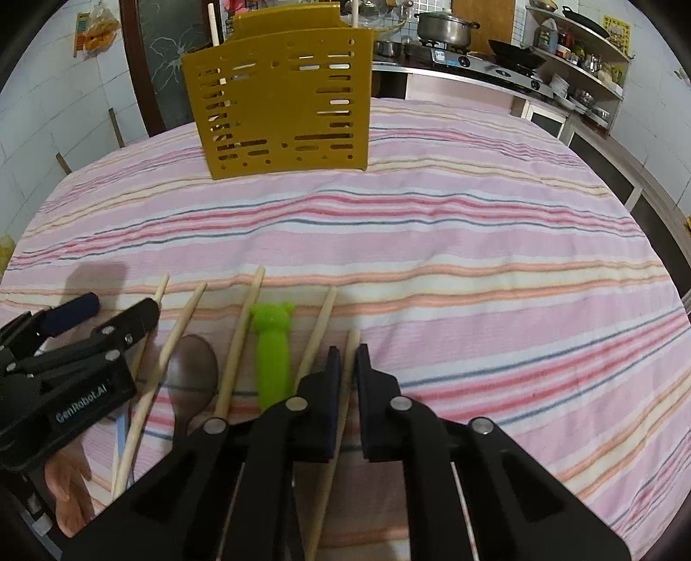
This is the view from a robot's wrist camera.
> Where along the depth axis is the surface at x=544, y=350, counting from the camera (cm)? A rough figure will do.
Approximately 12 centimeters.
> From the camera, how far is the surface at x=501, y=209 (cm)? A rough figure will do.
Approximately 19 centimeters.
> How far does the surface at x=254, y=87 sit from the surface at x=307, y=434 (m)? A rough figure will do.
Approximately 0.23 meters.
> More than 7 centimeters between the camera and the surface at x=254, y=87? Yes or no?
Yes.
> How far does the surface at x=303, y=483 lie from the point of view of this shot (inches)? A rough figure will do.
Approximately 3 inches.
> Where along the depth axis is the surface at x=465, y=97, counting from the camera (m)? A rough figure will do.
Approximately 0.83 meters.
